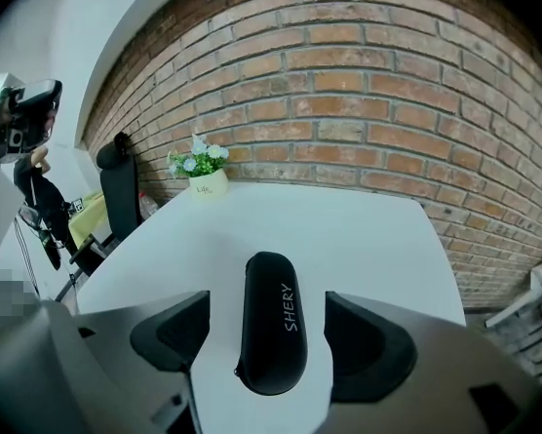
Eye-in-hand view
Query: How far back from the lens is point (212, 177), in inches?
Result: Looks like 16.5 inches.
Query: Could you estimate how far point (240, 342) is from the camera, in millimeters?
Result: Maybe 154 millimeters.
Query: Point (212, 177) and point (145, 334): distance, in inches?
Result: ~17.3 inches
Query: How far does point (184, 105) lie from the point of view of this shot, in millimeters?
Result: It's about 402 millimeters away.
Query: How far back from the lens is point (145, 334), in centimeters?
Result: About 3.3 centimeters.
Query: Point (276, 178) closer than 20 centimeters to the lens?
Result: no
